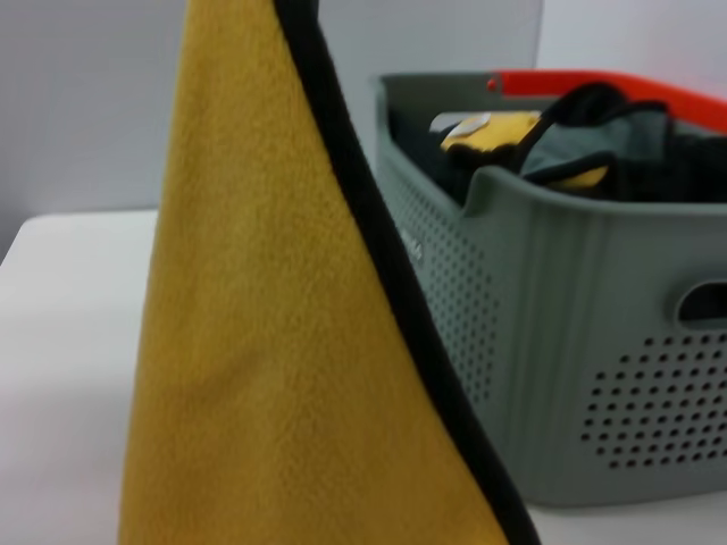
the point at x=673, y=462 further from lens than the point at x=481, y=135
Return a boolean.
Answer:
False
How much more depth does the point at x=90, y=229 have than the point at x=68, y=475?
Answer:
0.33 m.
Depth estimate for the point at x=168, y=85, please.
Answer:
0.76 m.
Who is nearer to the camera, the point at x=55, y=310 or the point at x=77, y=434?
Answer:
The point at x=77, y=434.
